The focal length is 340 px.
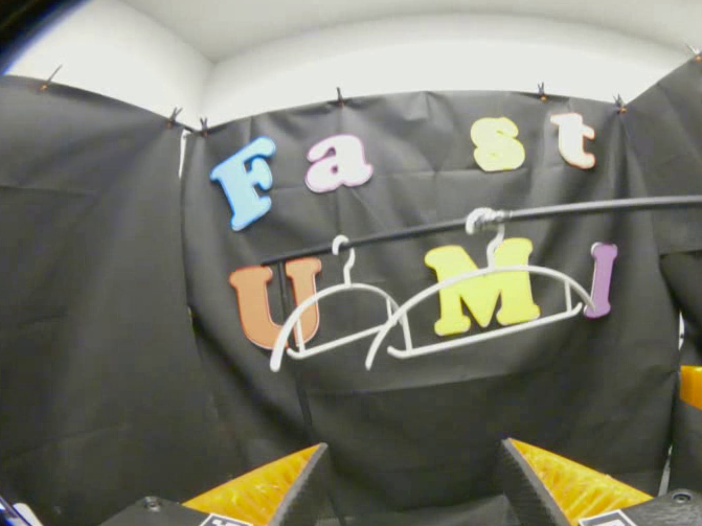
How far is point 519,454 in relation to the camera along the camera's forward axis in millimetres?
110

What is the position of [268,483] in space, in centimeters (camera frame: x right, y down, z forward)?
(-3.8, 9.2, 10.2)

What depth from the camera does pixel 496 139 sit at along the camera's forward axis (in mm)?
904

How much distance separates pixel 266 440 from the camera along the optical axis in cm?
95.2

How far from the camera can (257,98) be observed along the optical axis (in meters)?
1.461

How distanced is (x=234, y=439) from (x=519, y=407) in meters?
0.933

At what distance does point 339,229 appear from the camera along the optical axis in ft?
3.183

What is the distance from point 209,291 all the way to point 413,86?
1.030m

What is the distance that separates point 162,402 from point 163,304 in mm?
315

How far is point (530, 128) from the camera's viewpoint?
88.7 centimetres

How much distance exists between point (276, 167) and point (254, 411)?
87.6 centimetres

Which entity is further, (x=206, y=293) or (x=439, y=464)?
(x=206, y=293)

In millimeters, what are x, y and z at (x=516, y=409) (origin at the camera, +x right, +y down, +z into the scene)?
(451, 466, 788)

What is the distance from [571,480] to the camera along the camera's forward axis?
0.078m

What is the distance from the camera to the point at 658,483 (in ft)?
1.831

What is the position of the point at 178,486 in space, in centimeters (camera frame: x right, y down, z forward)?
(-55.9, 67.9, 67.7)

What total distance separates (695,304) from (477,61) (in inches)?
52.75

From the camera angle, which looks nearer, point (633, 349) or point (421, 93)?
point (633, 349)

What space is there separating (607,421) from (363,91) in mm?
1468

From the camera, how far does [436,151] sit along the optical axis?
0.944m
